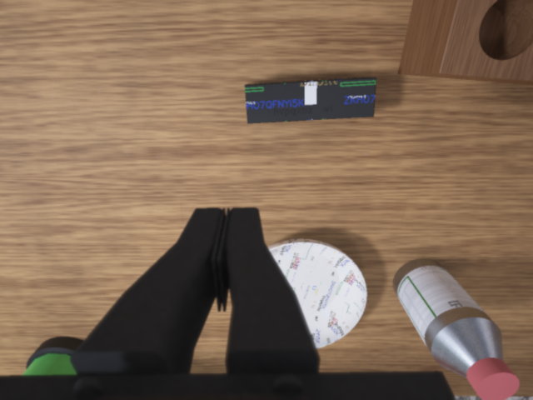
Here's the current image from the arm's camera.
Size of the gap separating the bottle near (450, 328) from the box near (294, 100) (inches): 6.7 inches
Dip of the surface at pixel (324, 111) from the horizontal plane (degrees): 0°
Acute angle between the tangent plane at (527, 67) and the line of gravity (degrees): 90°
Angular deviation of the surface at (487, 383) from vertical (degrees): 90°
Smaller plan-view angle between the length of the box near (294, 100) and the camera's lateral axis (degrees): 3°
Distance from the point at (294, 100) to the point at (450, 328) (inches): 8.8 inches
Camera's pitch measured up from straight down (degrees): 21°
